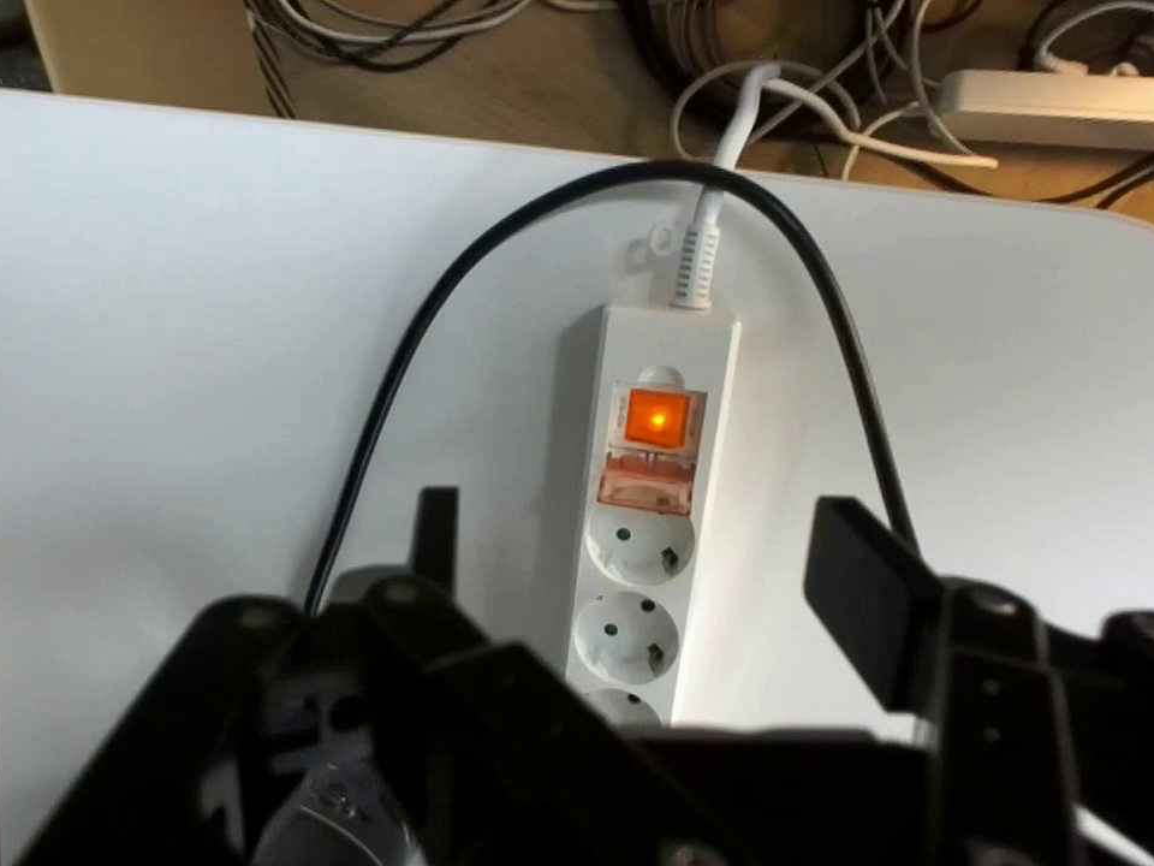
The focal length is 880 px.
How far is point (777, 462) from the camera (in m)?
0.349
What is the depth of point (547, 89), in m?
1.007
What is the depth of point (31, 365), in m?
0.427
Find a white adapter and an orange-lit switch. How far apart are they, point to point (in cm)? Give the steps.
White adapter: at (668, 347), depth ≈ 31.5 cm
Orange-lit switch: at (658, 407), depth ≈ 32.1 cm
Gap across the image ≈ 2.1 cm
Depth gap = 32.1 - 31.5 = 0.6 cm
Distance = √(gap across the image² + depth gap²) = √(2.1² + 0.6²) = 2.2 cm
